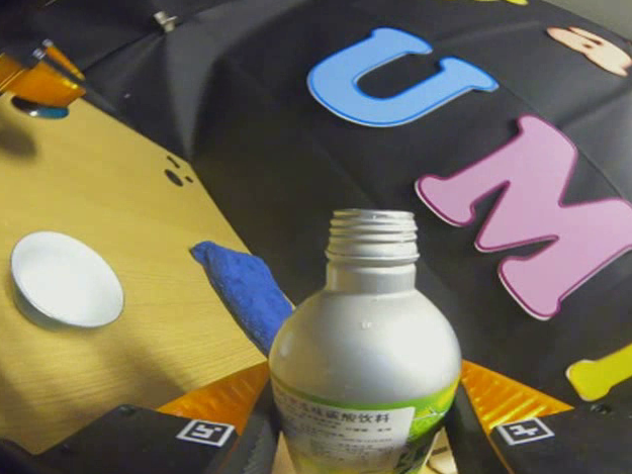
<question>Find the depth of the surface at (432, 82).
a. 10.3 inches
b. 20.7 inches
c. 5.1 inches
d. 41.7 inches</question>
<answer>b.</answer>
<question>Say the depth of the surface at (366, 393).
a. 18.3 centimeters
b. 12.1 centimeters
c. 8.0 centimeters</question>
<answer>c.</answer>
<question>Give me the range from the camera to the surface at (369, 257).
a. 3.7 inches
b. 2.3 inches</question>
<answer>a.</answer>
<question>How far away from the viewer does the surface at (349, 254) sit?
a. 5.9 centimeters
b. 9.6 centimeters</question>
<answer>b.</answer>
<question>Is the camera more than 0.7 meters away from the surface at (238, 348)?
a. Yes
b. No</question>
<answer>b.</answer>
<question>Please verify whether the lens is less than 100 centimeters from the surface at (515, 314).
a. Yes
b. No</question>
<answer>a.</answer>
